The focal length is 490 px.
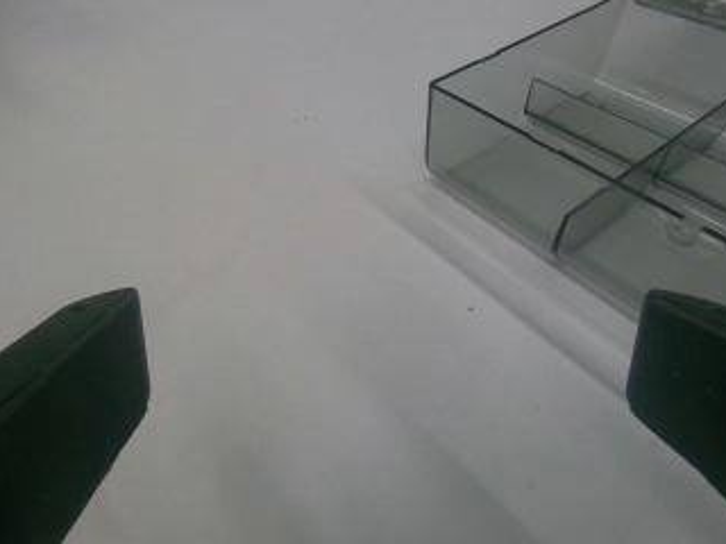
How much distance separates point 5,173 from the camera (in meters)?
0.214

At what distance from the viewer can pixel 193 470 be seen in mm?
129

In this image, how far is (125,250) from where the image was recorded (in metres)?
0.182

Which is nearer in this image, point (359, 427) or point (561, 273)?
point (359, 427)

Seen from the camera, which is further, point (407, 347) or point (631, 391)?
point (407, 347)

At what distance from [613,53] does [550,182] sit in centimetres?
12.6

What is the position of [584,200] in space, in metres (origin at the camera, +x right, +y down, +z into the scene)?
(0.063, -0.020, 0.145)

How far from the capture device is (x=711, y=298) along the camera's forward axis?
131 mm

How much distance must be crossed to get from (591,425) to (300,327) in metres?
0.088

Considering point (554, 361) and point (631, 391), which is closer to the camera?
point (631, 391)

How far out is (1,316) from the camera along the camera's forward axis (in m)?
0.162

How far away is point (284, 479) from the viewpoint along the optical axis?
12.8 cm

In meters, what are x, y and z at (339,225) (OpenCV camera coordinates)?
(-0.010, -0.018, 0.189)

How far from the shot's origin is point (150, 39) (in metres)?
0.300

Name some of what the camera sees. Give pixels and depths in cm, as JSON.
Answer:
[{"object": "box", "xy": [634, 171], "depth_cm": 16.9}]

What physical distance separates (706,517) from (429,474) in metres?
0.065

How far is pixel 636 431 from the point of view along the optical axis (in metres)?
0.137

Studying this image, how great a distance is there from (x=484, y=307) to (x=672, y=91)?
147 mm
